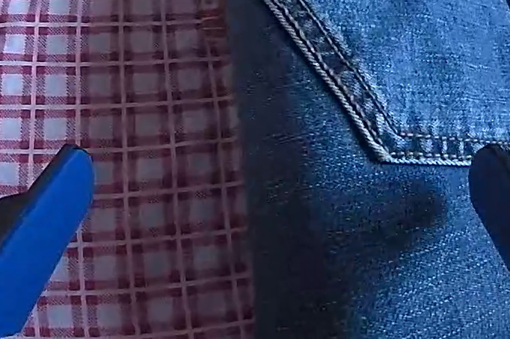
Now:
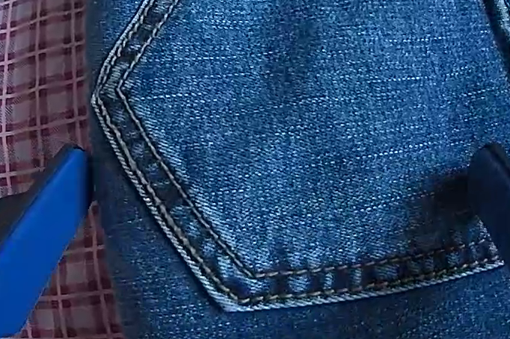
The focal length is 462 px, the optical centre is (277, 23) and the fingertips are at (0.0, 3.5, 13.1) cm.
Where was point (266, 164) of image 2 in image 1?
[401, 51]
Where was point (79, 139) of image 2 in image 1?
[165, 41]
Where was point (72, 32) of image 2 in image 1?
out of view
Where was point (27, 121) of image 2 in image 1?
[107, 16]
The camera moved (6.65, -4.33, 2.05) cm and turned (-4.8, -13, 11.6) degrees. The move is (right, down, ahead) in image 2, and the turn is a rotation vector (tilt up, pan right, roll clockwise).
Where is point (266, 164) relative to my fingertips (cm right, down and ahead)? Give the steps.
Match in image 1: (401, 51)
Lens distortion: small
Corrected for the turn = (401, 51) rotated by (4.8, 13, -11.6) degrees = (522, -26)
Shift in x = 522 - 266 = 256 px
Pixels from centre = 522 - 277 = 245 px
Depth = (focal length · move right - pixels from centre · move ahead) / shift = (462 · 6.65 - 245 · 2.05) / 256 = (3072.3 - 502.25) / 256 = 2570.05 / 256 = 10.0 cm
Right of the camera ≈ -0.3 cm
Down from the camera ≈ 3.2 cm
Offset = (right, down, depth) - fingertips = (-0.3, 3.2, 10.0) - (0.0, 3.5, 13.1) = (-0.3, -0.3, -3.1) cm
If I closed now, would that point be between the fingertips? maybe
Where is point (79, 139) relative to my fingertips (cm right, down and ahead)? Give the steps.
Match in image 1: (165, 41)
Lens distortion: too large to triangulate
Estimated depth ≈ 14.5 cm
Right of the camera ≈ -6.8 cm
Down from the camera ≈ 4.0 cm
Offset = (right, down, depth) - fingertips = (-6.8, 4.0, 14.5) - (0.0, 3.5, 13.1) = (-6.8, 0.5, 1.4) cm
If I closed now, would that point be between the fingertips? no
